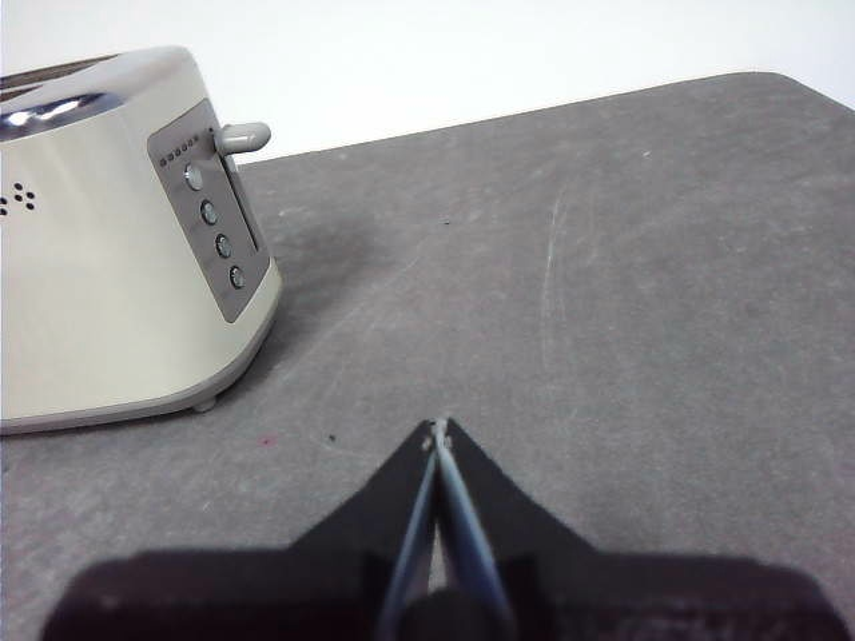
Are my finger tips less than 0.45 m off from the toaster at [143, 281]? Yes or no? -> Yes.
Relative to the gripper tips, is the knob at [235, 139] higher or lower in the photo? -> Higher.
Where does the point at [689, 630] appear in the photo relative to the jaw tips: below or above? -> Below.
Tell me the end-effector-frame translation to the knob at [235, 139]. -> 0.114 m to the left, 0.043 m up and 0.249 m forward.
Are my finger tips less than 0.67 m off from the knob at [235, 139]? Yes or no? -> Yes.
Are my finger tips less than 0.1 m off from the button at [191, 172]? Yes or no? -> No.
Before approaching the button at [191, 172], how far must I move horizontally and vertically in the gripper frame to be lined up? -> 0.132 m to the left and 0.028 m up.
